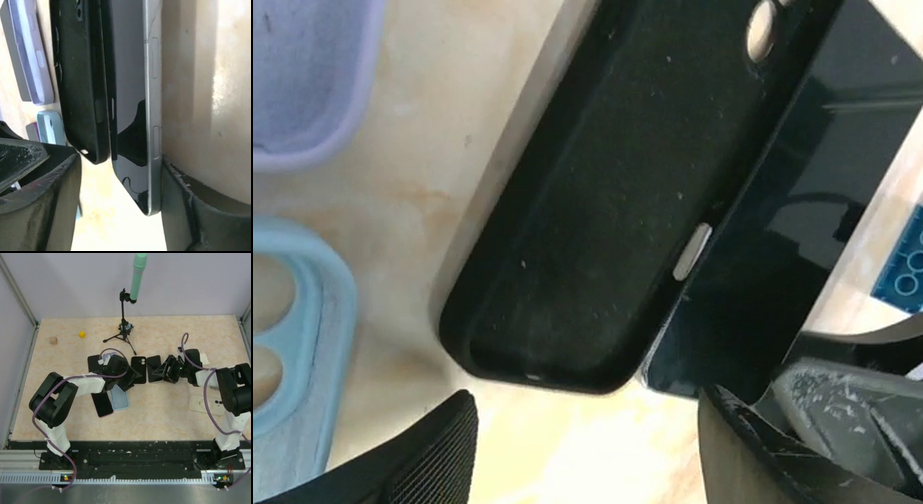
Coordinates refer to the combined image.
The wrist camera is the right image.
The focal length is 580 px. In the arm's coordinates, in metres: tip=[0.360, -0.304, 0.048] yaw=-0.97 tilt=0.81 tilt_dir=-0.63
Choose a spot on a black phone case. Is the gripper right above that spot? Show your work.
Black phone case: at (602, 202)
Going straight down, the gripper lands at: (527, 356)
Error right in the image ≈ 0.026 m
Error up in the image ≈ 0.039 m
Image right, in the arm's axes = (cos(yaw), sin(yaw)) = (cos(-0.97), sin(-0.97)) = (0.565, -0.825)
Image up, in the arm's axes = (-sin(yaw), cos(yaw)) = (0.825, 0.565)
Move = error right × image right + error up × image up = 0.026 × (0.565, -0.825) + 0.039 × (0.825, 0.565) = (0.047, 0.001) m
Goal = tip + move = (0.360, -0.304) + (0.047, 0.001) = (0.407, -0.303) m
Distance to move = √(0.047² + 0.001²) = 0.047 m
Lined up (within 0.02 m)? 0.047 ≥ 0.02, so no
